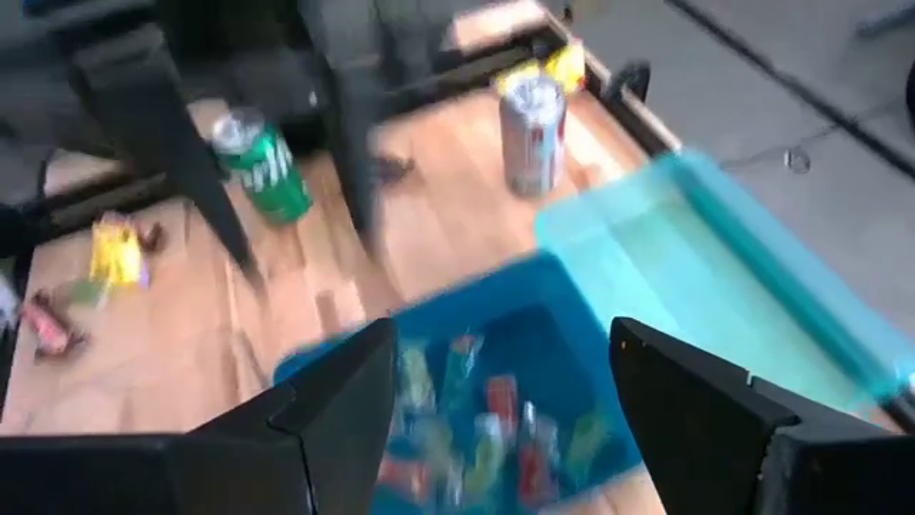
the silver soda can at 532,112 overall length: 4.8 in.
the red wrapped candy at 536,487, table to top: 0.9 in.
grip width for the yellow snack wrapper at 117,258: 2.2 in.
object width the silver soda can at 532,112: 2.3 in.
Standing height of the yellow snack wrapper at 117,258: 1.3 in.
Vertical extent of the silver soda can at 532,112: 4.8 in.
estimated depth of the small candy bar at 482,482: 13.9 in.
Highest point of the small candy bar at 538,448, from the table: 1.0 in.
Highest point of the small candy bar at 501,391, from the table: 0.6 in.
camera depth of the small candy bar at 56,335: 18.6 in.
